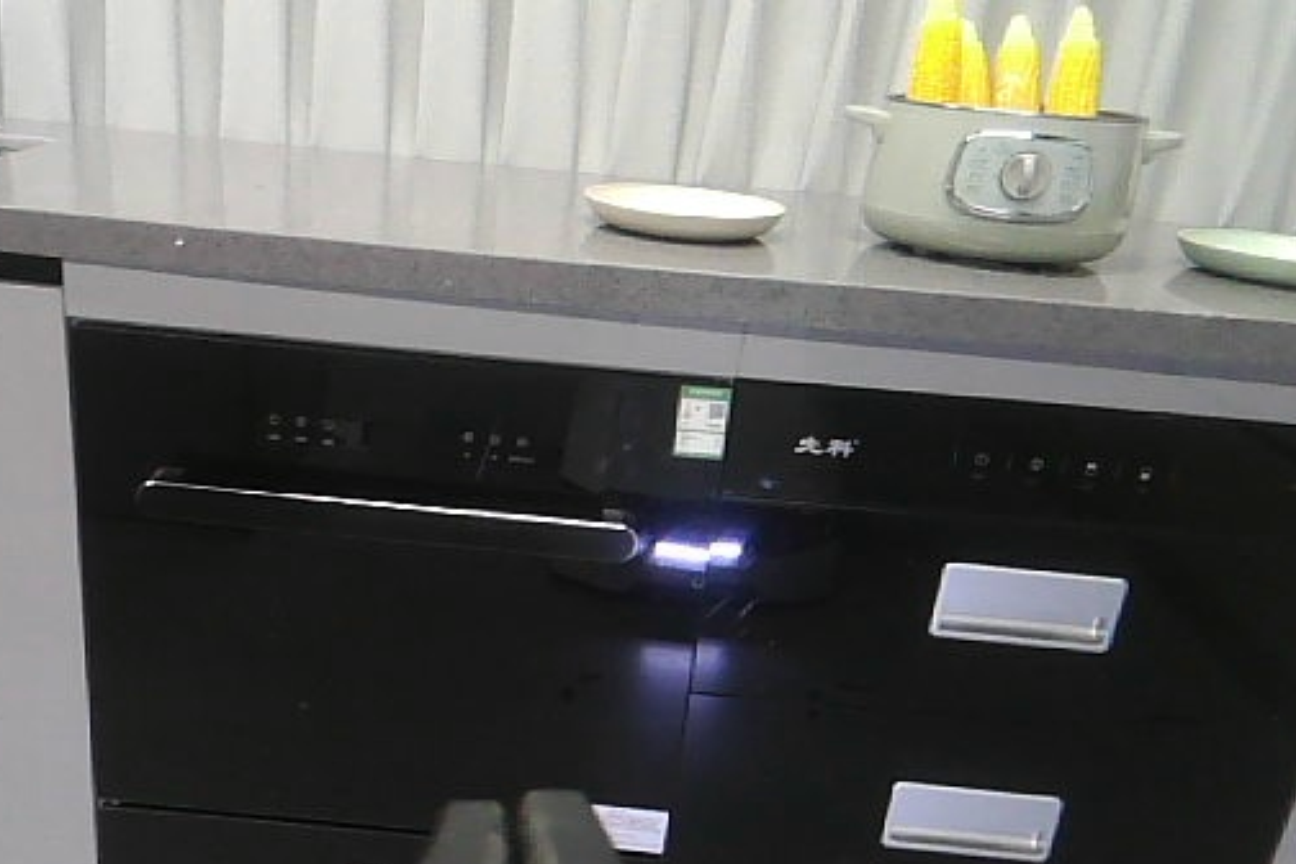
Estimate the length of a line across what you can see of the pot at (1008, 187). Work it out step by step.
Actual span ≈ 12.8 cm
Edge pixels: (1003, 262), (1015, 110)
Span in pixels = √((1015 - 1003)² + (262 - 110)²) = 152 px
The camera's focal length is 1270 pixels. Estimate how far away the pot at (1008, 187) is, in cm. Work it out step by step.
Distance from the camera = focal length · actual span / span in pixels = 1270 · 12.8 / 152 = 106.9 cm
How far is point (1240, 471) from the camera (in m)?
1.11
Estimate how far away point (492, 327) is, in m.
1.10
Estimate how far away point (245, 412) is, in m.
1.14
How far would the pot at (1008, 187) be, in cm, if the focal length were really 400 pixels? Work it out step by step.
Distance from the camera = focal length · actual span / span in pixels = 400 · 12.8 / 152 = 33.7 cm
